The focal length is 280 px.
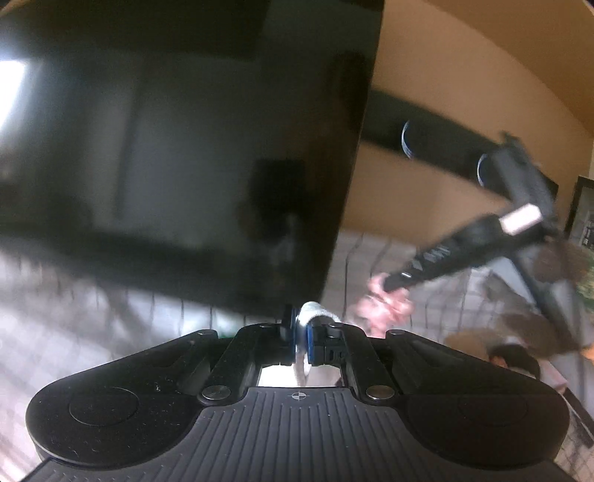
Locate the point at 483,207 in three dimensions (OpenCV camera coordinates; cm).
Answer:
(33.9, -6.5, 41.7)

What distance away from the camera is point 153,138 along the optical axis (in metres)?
0.215

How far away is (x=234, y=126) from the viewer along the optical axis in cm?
22.1

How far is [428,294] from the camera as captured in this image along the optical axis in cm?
44.1

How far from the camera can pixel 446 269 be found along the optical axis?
0.209 metres

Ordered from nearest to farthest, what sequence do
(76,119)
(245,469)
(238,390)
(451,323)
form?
(245,469) < (238,390) < (76,119) < (451,323)

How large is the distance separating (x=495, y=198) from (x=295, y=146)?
1.343 ft

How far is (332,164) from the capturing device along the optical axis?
0.782 ft

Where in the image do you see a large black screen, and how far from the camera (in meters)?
[178,148], 0.221 meters

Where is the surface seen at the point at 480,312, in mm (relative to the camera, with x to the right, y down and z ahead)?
(375, 142, 461)

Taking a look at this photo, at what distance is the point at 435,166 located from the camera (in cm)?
38.3

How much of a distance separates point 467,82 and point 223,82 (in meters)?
0.388

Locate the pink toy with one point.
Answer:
(386, 308)

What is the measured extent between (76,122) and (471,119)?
0.545 m

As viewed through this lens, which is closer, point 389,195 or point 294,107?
point 294,107

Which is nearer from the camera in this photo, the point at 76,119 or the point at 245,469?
the point at 245,469

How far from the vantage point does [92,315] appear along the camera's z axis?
0.916 feet

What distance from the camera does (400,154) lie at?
381 mm

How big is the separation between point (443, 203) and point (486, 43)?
32.8cm
